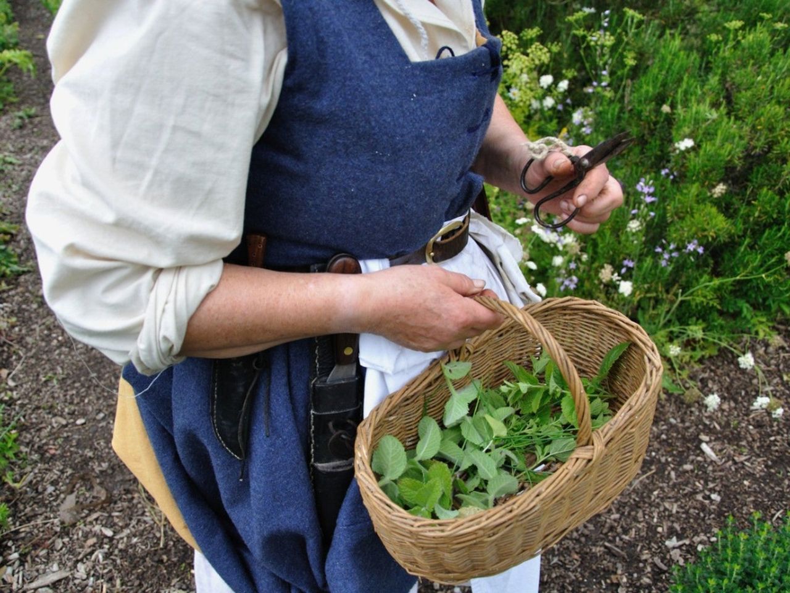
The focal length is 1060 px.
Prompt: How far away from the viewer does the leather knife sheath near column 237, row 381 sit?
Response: 40.8 inches.

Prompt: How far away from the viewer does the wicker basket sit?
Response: 36.4 inches.

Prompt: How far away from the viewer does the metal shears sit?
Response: 44.8 inches.

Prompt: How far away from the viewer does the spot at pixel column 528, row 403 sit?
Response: 44.3 inches.

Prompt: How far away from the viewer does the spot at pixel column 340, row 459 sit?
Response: 42.1 inches.

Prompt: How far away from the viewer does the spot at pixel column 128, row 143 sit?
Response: 33.6 inches.

